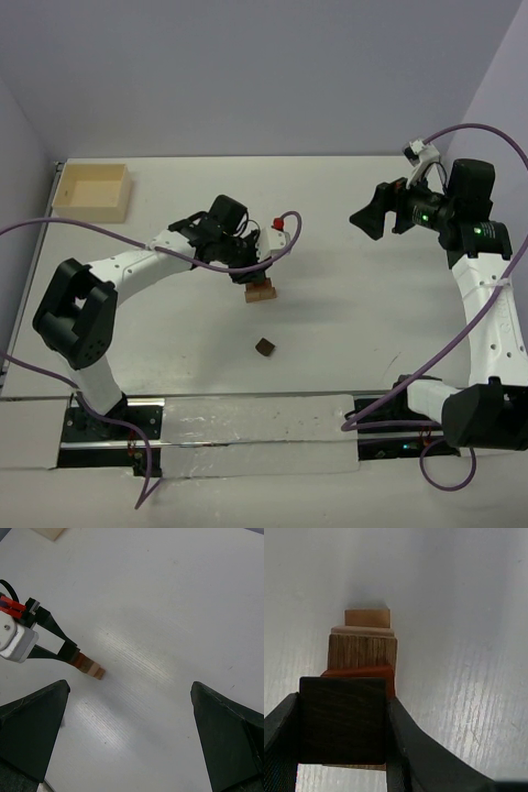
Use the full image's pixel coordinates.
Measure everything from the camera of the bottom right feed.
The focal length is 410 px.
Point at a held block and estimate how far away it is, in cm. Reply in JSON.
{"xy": [342, 728], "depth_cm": 13.8}
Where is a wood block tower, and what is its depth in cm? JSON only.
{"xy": [361, 649], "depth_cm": 17.5}
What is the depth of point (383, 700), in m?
0.139
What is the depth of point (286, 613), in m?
0.234
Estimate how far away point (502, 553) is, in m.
0.225
